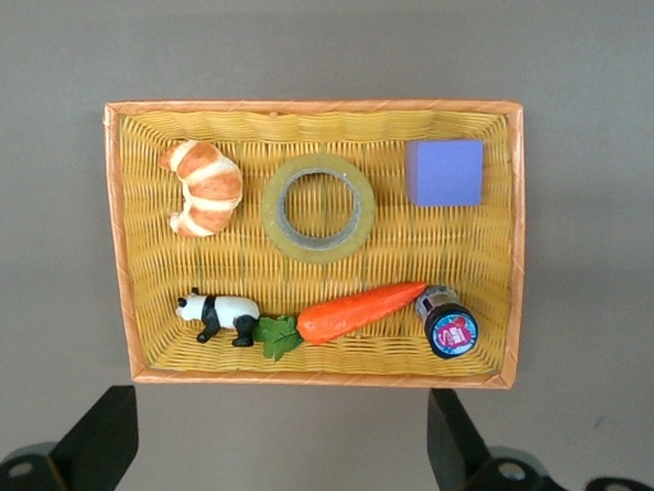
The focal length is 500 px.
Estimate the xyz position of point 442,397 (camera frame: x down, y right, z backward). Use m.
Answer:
(0.043, 0.033, -0.142)

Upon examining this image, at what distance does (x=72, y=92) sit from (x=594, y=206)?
57.6cm

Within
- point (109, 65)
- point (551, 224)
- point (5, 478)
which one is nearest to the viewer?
point (5, 478)

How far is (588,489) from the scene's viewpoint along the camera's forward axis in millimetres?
102

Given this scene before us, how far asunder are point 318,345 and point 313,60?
1.001 ft

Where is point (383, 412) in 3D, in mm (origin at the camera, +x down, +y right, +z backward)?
(195, 66, -587)

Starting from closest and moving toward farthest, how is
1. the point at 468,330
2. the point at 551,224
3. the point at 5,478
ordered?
the point at 5,478
the point at 468,330
the point at 551,224

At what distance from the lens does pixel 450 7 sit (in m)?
0.499

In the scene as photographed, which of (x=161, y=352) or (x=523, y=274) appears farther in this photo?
(x=161, y=352)

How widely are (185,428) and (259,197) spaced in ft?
0.965

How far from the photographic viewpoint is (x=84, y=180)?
0.534 m

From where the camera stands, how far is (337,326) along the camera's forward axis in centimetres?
52.7

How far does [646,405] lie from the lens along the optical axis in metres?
0.586

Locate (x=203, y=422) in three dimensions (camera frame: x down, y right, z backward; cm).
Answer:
(21.1, -14.7, -59.1)

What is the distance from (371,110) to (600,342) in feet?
1.227

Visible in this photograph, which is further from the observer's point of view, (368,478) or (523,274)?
(368,478)

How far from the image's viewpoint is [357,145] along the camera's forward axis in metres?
0.524

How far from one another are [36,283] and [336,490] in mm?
431

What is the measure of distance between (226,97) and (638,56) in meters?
0.429

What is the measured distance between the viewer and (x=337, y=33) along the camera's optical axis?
0.505 m

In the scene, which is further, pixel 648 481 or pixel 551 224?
pixel 648 481

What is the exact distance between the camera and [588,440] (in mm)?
595

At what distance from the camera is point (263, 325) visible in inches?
21.22
